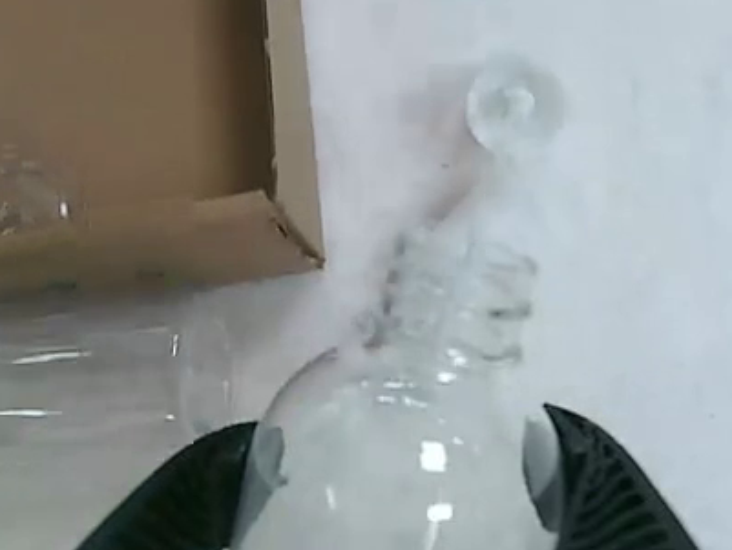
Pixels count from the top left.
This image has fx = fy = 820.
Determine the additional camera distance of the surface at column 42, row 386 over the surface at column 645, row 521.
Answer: 13.2 centimetres more distance.
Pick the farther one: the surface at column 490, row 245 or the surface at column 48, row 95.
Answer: That's the surface at column 48, row 95.
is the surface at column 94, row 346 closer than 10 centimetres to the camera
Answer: No.
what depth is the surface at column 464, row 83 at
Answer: Somewhere near 22.9 centimetres.
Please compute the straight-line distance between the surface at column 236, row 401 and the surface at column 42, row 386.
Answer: About 5.5 centimetres.
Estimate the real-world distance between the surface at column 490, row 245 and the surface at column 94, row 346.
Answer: Best guess: 11.1 centimetres.
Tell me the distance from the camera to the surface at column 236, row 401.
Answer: That's 22.0 centimetres.
